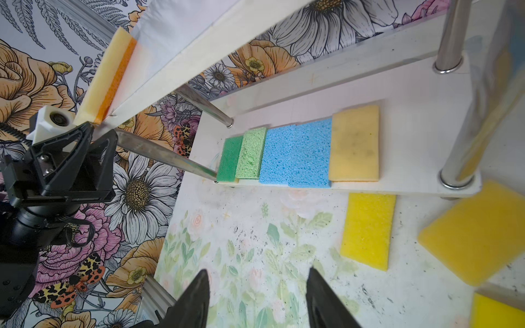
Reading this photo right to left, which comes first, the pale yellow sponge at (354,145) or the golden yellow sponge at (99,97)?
the pale yellow sponge
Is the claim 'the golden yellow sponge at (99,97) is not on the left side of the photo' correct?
no
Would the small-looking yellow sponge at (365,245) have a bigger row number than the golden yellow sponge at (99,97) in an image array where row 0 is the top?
yes
